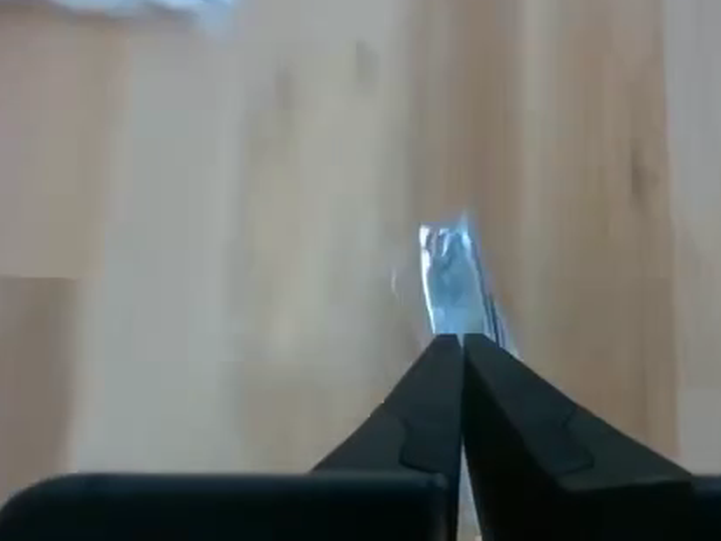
Input: Which of these two is further from the camera: point column 295, row 56, point column 669, row 295? Use a full sentence.
Output: Between point column 669, row 295 and point column 295, row 56, the one that lies farther from the camera is point column 295, row 56.
Input: Depth estimate for the small silvery tube at column 449, row 283, please. Use a full sentence.
Output: Along the camera's viewing axis, the small silvery tube at column 449, row 283 is 16.2 cm out.
Input: How much is the distance from the small silvery tube at column 449, row 283 to point column 217, row 390? Use a full sentence.
Output: The small silvery tube at column 449, row 283 and point column 217, row 390 are 7.3 cm apart.
